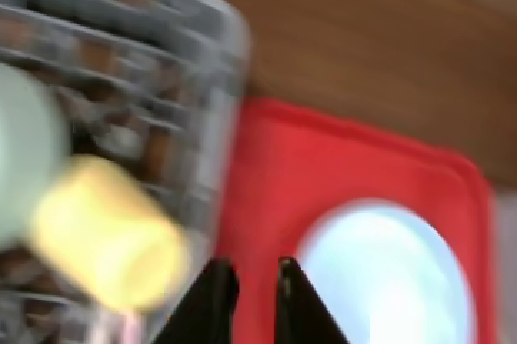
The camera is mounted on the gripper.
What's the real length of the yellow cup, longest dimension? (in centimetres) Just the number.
9.4
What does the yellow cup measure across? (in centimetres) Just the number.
6.0
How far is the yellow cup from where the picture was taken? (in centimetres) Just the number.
25.0
